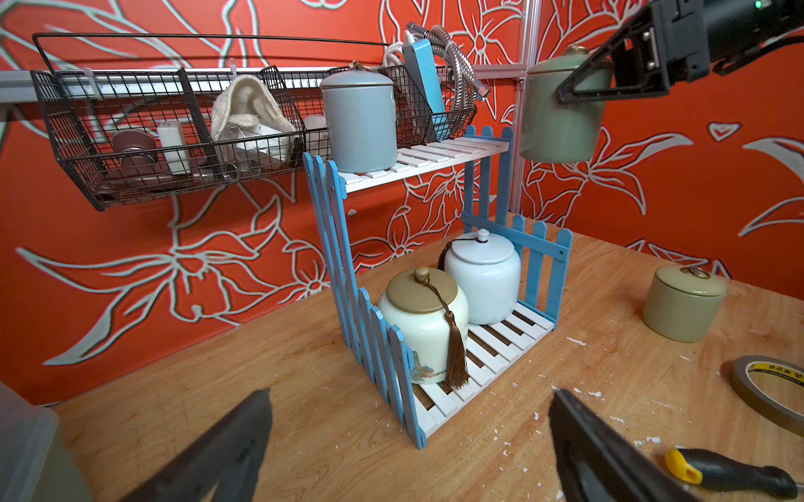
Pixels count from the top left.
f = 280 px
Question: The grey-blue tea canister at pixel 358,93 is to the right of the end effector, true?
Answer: No.

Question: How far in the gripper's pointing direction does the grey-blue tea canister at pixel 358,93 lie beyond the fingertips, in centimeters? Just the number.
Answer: 24.5

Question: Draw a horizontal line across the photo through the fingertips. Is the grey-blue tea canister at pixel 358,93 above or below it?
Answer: Above.

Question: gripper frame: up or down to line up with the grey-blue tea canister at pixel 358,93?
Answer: up

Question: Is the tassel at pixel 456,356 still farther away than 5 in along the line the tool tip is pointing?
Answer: Yes.

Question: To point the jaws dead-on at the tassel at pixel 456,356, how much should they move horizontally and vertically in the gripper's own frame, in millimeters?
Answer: right 62 / down 187

